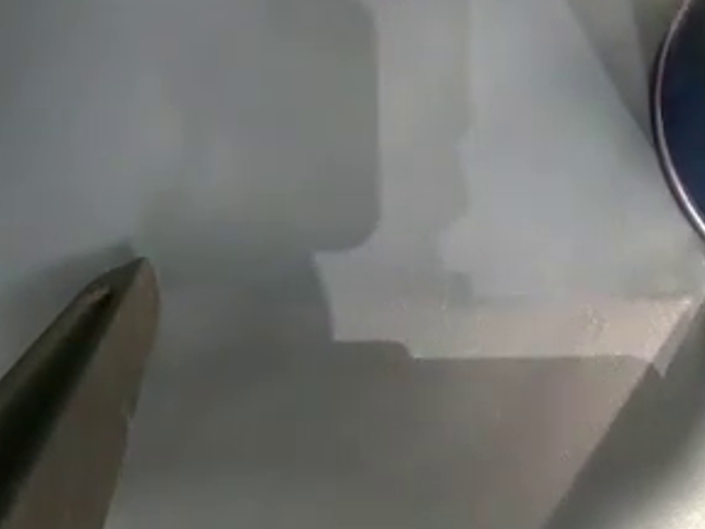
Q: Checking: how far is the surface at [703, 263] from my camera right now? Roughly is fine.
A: 5 in
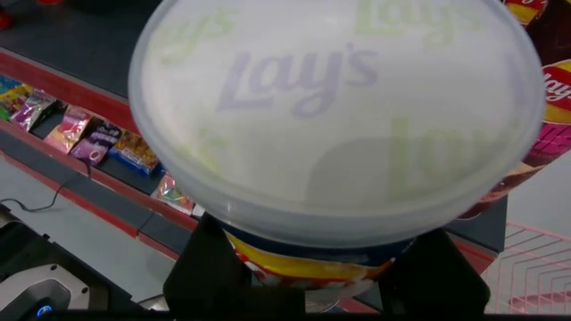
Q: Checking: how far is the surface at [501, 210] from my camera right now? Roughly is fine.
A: 11 in
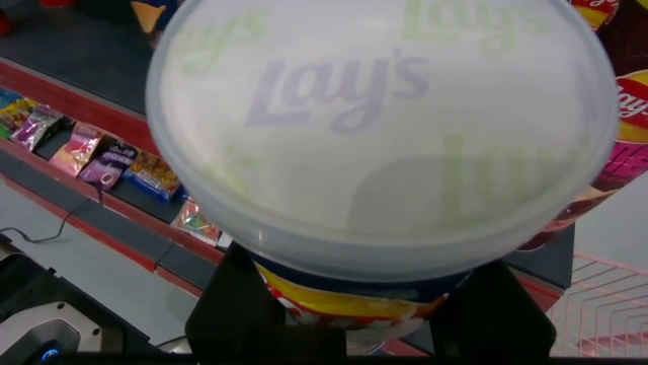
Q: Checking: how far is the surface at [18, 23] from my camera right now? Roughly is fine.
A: 21 in
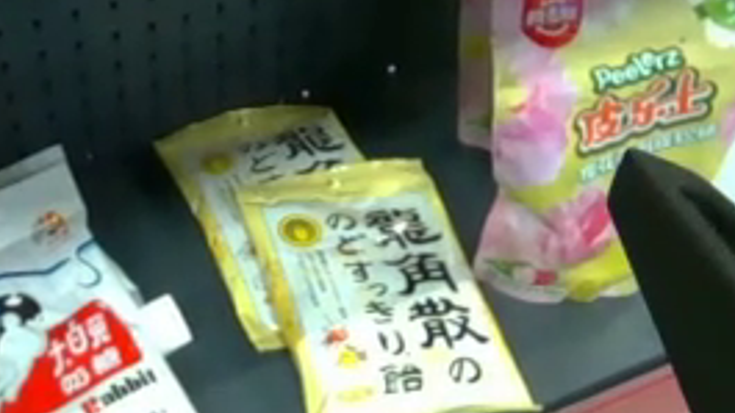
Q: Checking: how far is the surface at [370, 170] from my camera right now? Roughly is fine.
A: 24 in
